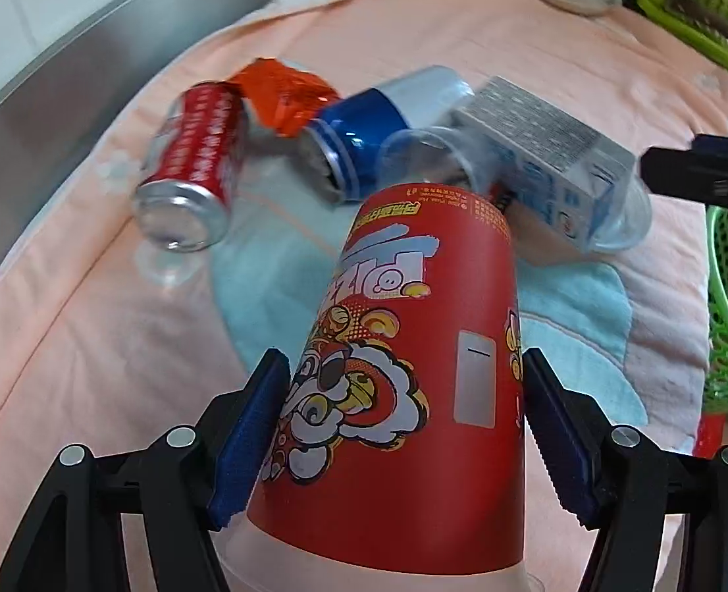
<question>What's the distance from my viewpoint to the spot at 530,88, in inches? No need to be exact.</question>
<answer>13 inches, roughly.</answer>
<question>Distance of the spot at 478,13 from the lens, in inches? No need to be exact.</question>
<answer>About 15 inches from the camera.</answer>
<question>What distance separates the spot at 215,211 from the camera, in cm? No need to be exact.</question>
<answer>22 centimeters or so.</answer>
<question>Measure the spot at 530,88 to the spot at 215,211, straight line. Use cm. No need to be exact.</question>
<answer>30 centimeters</answer>
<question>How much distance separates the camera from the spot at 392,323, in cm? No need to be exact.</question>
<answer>Approximately 10 centimeters.</answer>
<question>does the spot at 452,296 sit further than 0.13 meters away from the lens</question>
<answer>no</answer>
